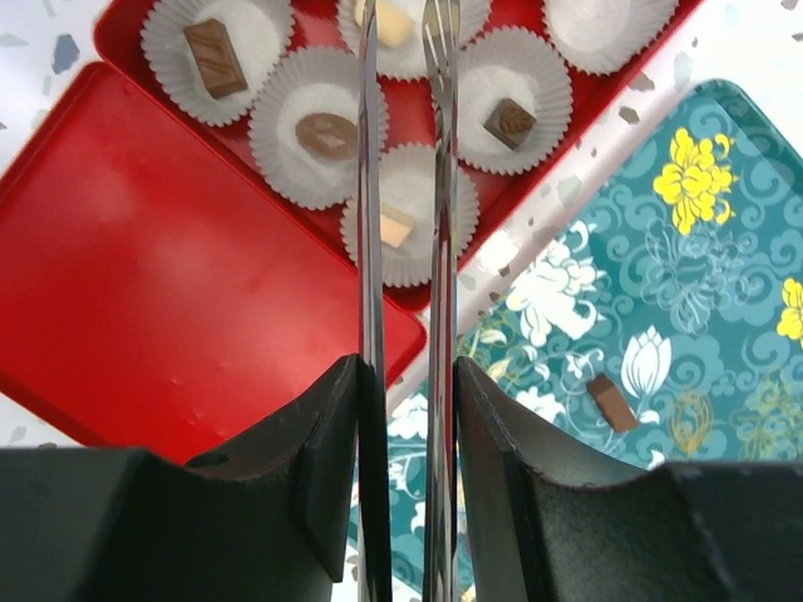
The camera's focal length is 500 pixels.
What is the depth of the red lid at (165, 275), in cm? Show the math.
Actual span ≈ 20.0 cm
Edges: (46, 418), (245, 179)
Span in the image = sqrt((245 - 46)^2 + (418 - 179)^2) = 311 px
Depth = focal length * actual span / span in the image = 500 * 20.0 / 311 = 32.2 cm
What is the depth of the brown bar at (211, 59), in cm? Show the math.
Actual span ≈ 2.1 cm
Edges: (197, 65), (233, 51)
Span in the image = sqrt((233 - 197)^2 + (65 - 51)^2) = 39 px
Depth = focal length * actual span / span in the image = 500 * 2.1 / 39 = 26.9 cm
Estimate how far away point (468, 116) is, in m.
0.29
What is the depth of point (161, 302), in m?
0.30
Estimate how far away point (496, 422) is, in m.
0.09
